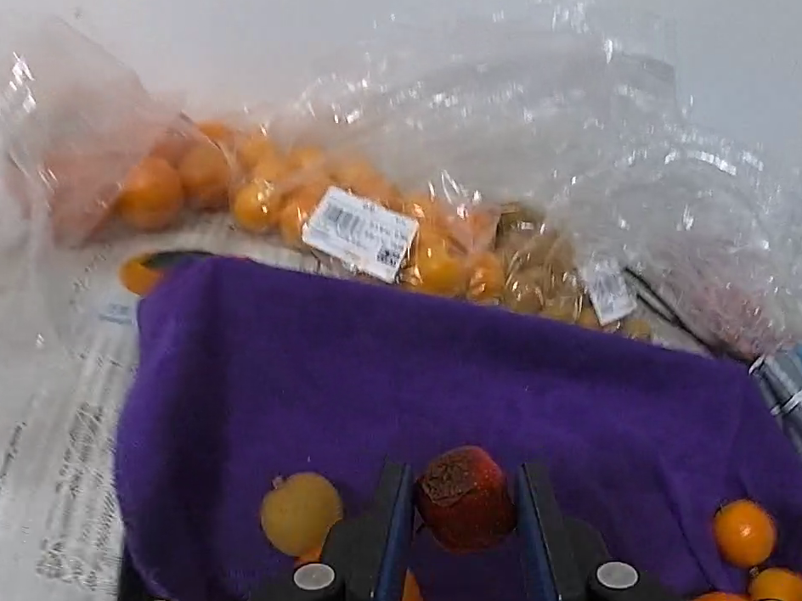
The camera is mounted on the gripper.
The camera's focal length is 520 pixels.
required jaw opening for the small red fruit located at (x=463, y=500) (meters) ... 0.020
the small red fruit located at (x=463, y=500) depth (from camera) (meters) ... 0.110
